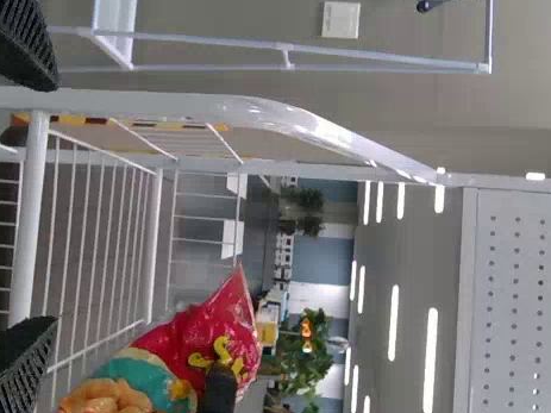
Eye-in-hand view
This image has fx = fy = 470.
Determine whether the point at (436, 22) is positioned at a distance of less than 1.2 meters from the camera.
no
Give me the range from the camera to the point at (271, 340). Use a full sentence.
The camera is separated from the point at (271, 340) by 8.06 meters.
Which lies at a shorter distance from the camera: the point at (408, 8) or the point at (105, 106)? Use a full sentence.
Of the two, the point at (408, 8) and the point at (105, 106), the one nearest the camera is the point at (105, 106).
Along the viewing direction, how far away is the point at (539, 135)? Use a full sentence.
Seen from the camera, the point at (539, 135) lies at a depth of 1.57 meters.
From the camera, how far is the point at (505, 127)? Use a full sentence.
From where the picture was taken, the point at (505, 127) is about 1.51 meters away.
